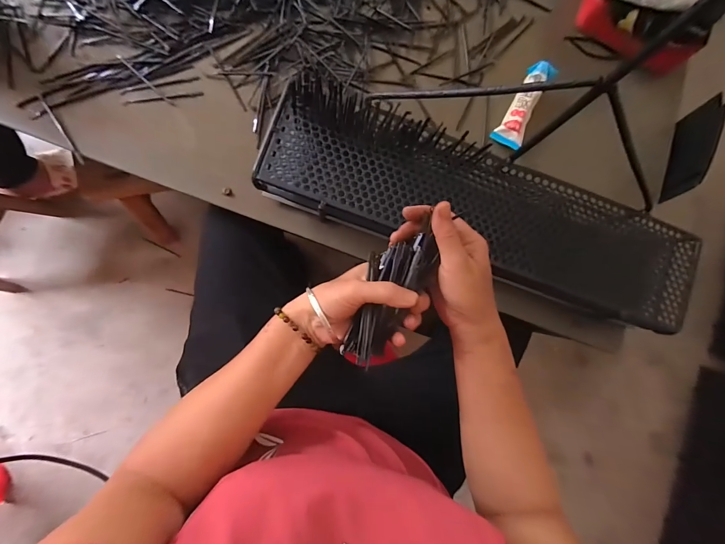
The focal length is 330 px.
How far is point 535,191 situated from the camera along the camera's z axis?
1.463 feet

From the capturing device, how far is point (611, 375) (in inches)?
45.49

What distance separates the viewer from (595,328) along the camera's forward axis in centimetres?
53.3

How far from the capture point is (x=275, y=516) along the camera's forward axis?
8.68 inches

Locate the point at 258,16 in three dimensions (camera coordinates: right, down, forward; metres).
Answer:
(-0.157, -0.385, 0.494)

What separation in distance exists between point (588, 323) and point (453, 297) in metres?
0.375

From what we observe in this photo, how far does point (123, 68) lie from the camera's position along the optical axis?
467 millimetres

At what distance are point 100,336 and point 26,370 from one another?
0.239m

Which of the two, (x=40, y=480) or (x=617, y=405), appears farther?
(x=617, y=405)

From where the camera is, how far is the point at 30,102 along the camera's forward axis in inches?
17.93

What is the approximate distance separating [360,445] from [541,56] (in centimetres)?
65.8

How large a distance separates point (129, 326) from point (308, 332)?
859 mm

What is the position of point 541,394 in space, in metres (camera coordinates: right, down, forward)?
(0.619, 0.422, 1.132)

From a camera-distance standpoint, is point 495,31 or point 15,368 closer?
point 495,31

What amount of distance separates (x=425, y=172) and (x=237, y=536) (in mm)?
401

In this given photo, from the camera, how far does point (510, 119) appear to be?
0.512 meters

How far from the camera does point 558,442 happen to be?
110.5 cm

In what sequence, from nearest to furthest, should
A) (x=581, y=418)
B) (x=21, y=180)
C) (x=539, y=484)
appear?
(x=539, y=484), (x=21, y=180), (x=581, y=418)

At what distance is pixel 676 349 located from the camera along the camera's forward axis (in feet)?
3.864

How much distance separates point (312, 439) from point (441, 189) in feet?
1.098

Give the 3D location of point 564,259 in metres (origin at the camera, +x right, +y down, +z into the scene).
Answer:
(0.282, -0.018, 0.456)

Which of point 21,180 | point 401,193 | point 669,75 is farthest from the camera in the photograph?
point 21,180

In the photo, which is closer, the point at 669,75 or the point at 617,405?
the point at 669,75
